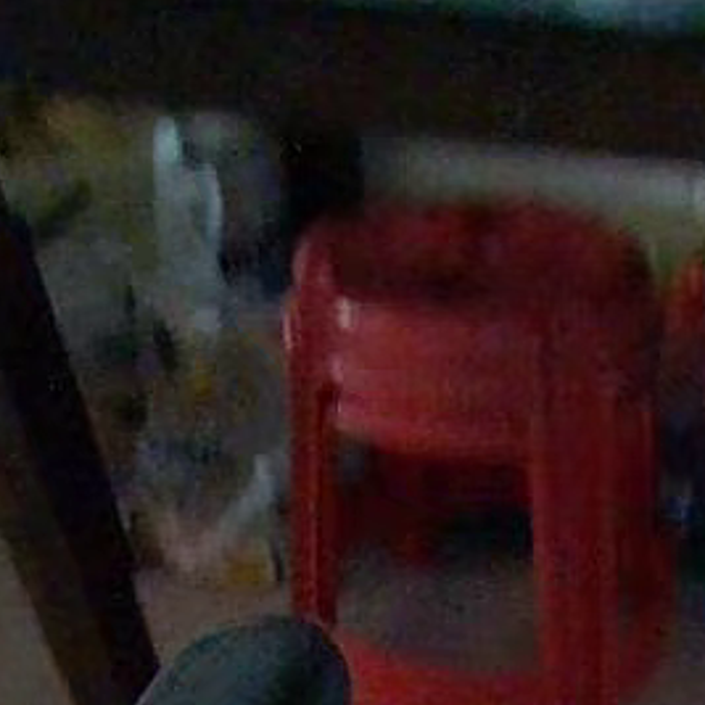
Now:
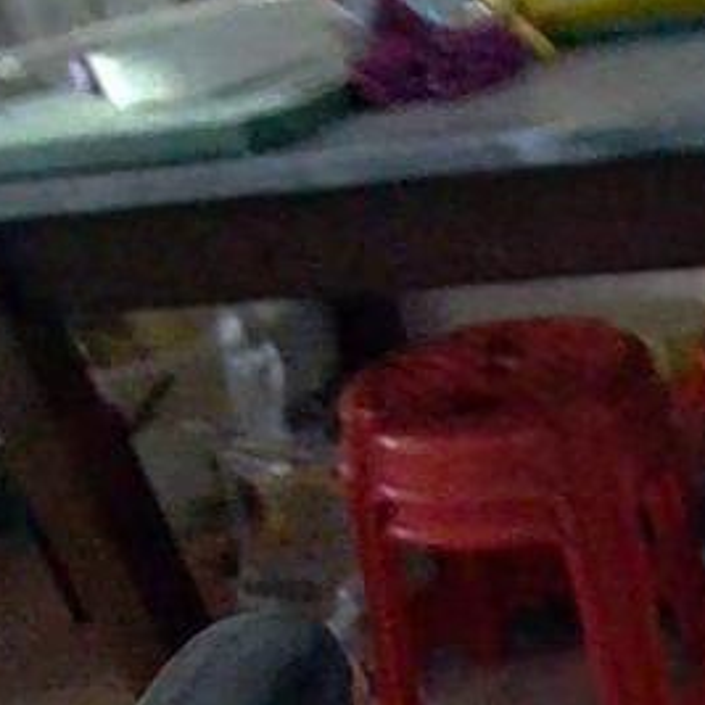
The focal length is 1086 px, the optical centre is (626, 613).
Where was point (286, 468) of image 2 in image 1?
[214, 318]
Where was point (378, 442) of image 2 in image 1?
[332, 310]
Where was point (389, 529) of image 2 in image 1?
[332, 411]
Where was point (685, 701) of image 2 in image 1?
[625, 644]
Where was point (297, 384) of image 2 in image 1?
[236, 223]
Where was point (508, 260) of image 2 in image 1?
[530, 124]
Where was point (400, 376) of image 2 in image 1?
[366, 238]
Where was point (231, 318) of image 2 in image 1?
[169, 131]
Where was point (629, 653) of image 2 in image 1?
[578, 589]
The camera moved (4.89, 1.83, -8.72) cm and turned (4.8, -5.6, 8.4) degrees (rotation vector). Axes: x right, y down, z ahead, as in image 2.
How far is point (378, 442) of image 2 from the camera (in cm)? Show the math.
In image 1: (332, 310)
Lens distortion: small
Corrected for the turn = (332, 310) rotated by (-4.8, 5.6, -8.4) degrees = (415, 448)
Shift in x = 415 - 378 = 37 px
Pixels from centre = 415 - 626 = -211 px
Depth = (focal length * move right - pixels from centre * move ahead) / shift = (1086 * 4.89 - (-211) * (-8.72)) / 37 = (5310.54 - 1839.92) / 37 = 3470.62 / 37 = 93.8 cm
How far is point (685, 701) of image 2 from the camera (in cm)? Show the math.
In image 1: (625, 644)
Lens distortion: small
Corrected for the turn = (625, 644) rotated by (-4.8, 5.6, -8.4) degrees = (743, 728)
Shift in x = 743 - 685 = 58 px
Pixels from centre = 743 - 626 = 117 px
Depth = (focal length * move right - pixels from centre * move ahead) / shift = (1086 * 4.89 - 117 * (-8.72)) / 58 = (5310.54 - (-1020.24)) / 58 = 6330.78 / 58 = 109.2 cm
